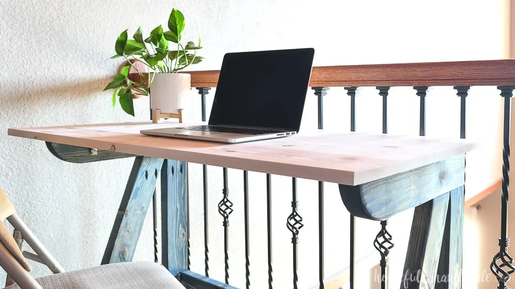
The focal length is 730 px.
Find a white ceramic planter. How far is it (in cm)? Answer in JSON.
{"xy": [170, 91], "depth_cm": 225.0}
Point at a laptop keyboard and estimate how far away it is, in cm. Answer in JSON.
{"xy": [230, 129], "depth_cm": 195.4}
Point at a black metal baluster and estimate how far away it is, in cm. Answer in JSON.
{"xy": [205, 190], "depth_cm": 267.5}
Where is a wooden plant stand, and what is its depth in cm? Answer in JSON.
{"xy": [165, 115], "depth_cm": 230.7}
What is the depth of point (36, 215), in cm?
243.2
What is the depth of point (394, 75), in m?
1.925
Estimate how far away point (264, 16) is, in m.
3.339
